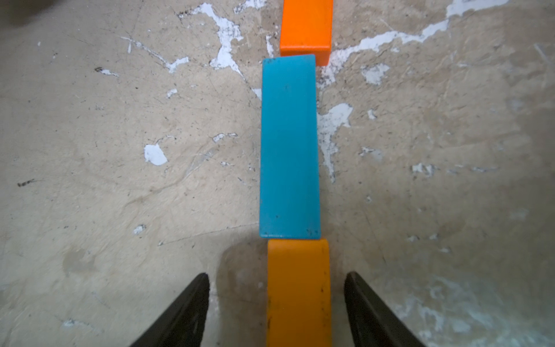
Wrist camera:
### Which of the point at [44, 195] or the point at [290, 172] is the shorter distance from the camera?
The point at [290, 172].

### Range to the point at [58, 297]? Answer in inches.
Roughly 4.5 inches.

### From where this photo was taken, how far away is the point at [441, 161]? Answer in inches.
Roughly 4.1 inches.

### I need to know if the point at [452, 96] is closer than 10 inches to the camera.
Yes.

